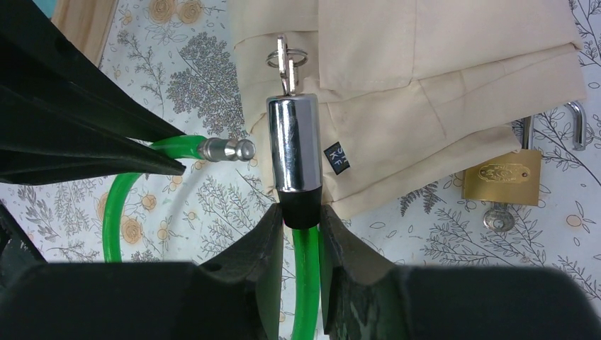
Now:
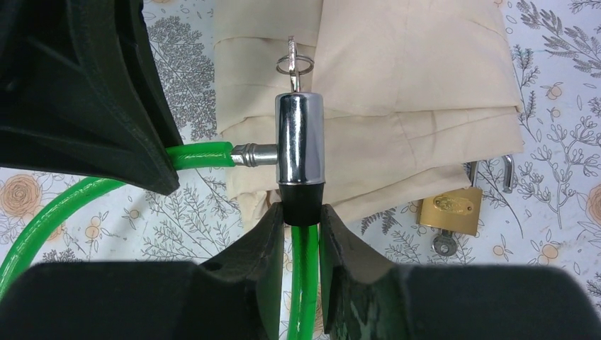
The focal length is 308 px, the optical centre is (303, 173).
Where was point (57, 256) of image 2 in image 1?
[140, 256]
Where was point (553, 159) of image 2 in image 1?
out of view
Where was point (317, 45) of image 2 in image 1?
[318, 29]
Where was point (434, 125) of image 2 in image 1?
[463, 86]
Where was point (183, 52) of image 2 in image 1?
[213, 63]
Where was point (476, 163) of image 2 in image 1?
[530, 121]
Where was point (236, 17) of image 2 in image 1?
[243, 20]
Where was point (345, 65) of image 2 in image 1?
[351, 42]
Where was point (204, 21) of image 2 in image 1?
[227, 30]
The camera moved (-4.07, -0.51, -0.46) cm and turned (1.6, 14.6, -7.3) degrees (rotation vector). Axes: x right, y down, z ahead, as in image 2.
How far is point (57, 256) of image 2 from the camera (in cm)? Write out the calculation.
In image 1: (140, 256)
Lens distortion: small
Corrected for the turn = (140, 256) rotated by (-1.6, -14.6, 7.3) degrees = (6, 252)
Shift in x = 6 - 57 = -51 px
Pixels from centre = 6 - 303 = -297 px
Depth = (focal length * move right - pixels from centre * move ahead) / shift = (308 * (-4.07) - (-297) * (-0.46)) / (-51) = (-1253.56 - 136.62) / (-51) = -1390.18 / (-51) = 27.3 cm
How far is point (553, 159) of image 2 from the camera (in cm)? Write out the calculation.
In image 1: out of view, so can't triangulate
Depth by eye ≈ 26.4 cm
